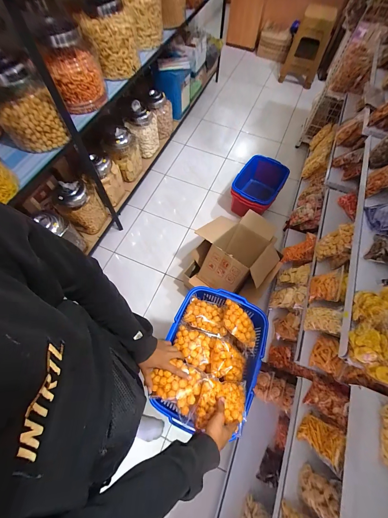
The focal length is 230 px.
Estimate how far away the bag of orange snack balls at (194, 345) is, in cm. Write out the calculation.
Opposite edges: (173, 341), (210, 357)
True span ≈ 12.6 cm
Span in the image = √((210 - 173)² + (357 - 341)²) = 40 px
Distance from the camera = focal length × true span / span in the image = 230 × 12.6 / 40 = 72.5 cm
